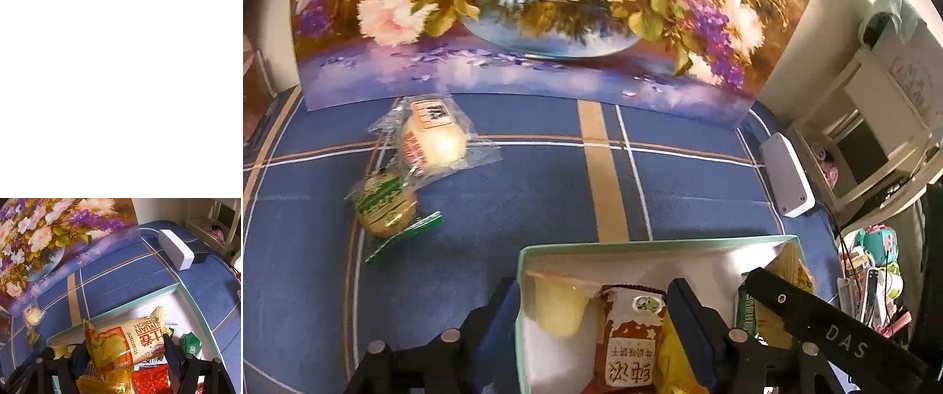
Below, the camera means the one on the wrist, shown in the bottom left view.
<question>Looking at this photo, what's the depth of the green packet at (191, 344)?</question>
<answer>It's 4.1 inches away.</answer>
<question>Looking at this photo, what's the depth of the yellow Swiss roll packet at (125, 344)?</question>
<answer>It's 3.3 inches away.</answer>
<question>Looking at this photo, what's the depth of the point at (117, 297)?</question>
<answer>It's 8.4 inches away.</answer>
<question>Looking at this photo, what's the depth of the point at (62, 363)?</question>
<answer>It's 2.3 inches away.</answer>
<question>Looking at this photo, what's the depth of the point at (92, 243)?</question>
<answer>It's 9.7 inches away.</answer>
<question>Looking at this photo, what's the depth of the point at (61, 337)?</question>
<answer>It's 7.2 inches away.</answer>
